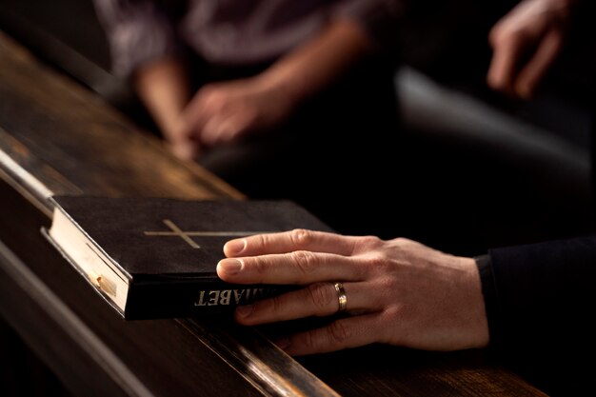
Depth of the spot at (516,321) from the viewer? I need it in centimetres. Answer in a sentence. The distance between the lens and the spot at (516,321) is 91.1 centimetres.
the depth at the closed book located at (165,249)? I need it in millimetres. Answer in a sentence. Along the camera's viewing axis, the closed book located at (165,249) is 851 millimetres out.
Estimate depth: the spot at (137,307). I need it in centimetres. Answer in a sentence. From the lens, the spot at (137,307) is about 81.3 centimetres away.
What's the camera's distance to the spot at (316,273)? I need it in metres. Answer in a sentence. Measured from the camera, the spot at (316,273) is 0.855 metres away.
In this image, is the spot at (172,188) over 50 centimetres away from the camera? yep
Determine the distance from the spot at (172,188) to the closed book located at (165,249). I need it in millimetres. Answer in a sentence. The spot at (172,188) and the closed book located at (165,249) sit about 301 millimetres from each other.
